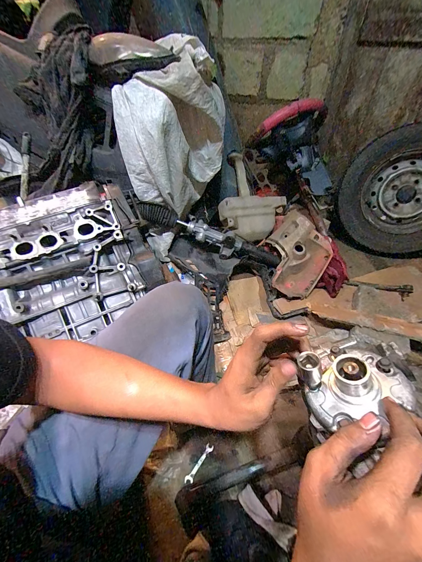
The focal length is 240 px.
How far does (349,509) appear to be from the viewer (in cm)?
16.3

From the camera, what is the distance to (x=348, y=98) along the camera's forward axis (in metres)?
1.118

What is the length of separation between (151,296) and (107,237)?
378mm

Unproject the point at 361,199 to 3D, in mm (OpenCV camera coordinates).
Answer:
(737, -400, 1182)

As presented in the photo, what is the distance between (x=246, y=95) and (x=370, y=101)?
561 mm

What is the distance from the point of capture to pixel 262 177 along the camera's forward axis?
1.117 meters

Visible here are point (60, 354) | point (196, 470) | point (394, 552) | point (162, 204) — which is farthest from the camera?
point (162, 204)

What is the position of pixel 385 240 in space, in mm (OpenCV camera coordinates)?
(859, -200, 1193)

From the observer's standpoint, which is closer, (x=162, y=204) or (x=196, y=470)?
(x=196, y=470)

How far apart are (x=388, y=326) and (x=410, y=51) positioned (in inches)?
42.57

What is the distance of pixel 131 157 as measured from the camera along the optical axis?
31.80 inches

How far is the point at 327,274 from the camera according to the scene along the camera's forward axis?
0.962m

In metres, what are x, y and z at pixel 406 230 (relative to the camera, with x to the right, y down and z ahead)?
(0.920, -0.238, 1.138)

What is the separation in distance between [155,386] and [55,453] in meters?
0.191

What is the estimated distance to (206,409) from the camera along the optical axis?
27.6cm

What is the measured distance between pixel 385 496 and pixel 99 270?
2.280 feet

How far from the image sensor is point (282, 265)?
0.962 meters

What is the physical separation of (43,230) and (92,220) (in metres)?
0.125

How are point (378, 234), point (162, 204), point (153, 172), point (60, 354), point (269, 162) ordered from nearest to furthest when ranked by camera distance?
point (60, 354) < point (153, 172) < point (162, 204) < point (269, 162) < point (378, 234)

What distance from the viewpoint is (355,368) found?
8.51 inches

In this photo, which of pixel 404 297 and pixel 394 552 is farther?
pixel 404 297

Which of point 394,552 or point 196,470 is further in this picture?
point 196,470

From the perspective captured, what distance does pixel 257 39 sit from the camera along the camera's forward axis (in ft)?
3.420
